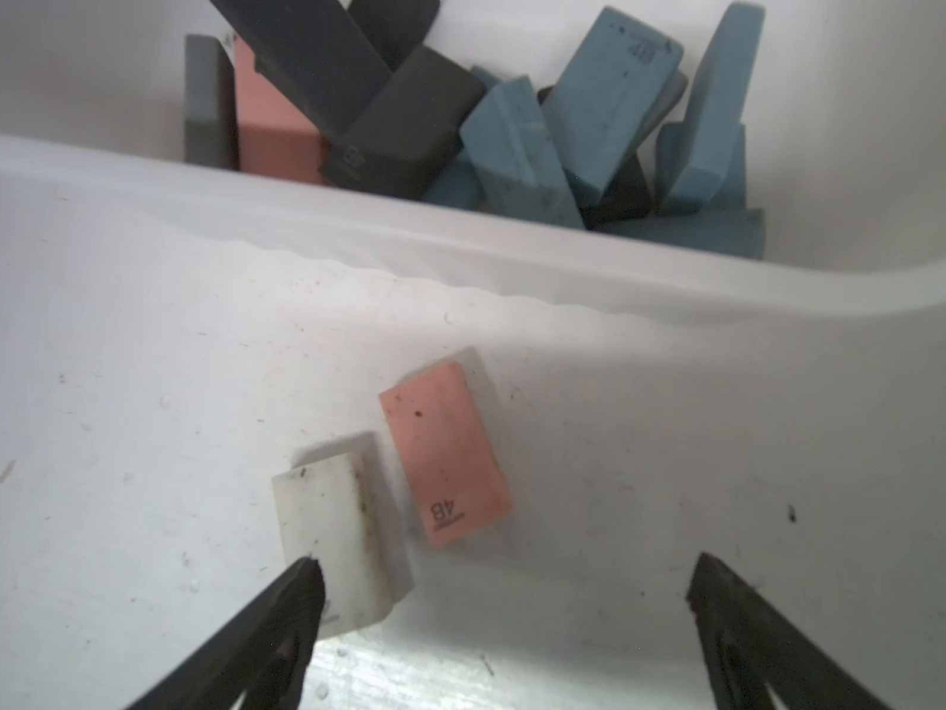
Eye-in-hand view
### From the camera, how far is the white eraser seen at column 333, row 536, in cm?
~11 cm

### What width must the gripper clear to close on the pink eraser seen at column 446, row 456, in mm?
~25 mm

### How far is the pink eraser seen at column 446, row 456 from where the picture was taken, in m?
~0.11 m

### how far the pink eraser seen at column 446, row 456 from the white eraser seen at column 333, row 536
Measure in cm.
~4 cm

